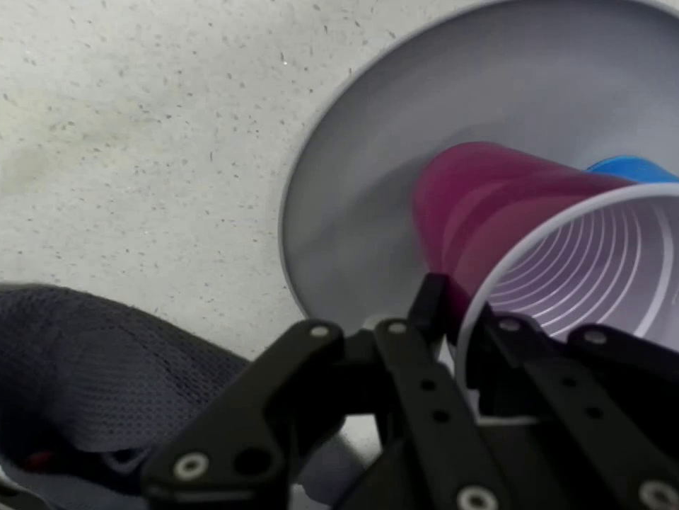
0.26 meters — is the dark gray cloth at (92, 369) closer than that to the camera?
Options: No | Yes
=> No
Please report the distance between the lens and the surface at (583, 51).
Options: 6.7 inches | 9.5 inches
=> 9.5 inches
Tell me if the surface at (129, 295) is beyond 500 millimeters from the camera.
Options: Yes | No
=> No
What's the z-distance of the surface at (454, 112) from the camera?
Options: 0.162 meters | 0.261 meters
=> 0.261 meters
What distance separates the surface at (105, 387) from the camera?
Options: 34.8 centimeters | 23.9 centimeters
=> 34.8 centimeters
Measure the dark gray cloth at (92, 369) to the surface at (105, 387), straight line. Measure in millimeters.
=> 16 millimeters
